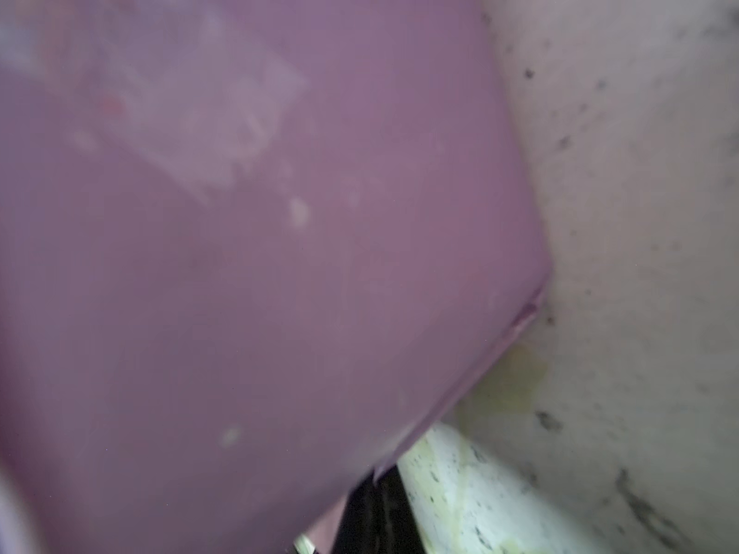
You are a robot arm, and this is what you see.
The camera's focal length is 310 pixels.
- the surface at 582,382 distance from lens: 6.2 centimeters.
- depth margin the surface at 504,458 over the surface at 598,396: 2.3 centimeters.
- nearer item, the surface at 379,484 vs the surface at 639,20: The surface at 639,20.
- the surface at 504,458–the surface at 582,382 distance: 3.4 centimeters.
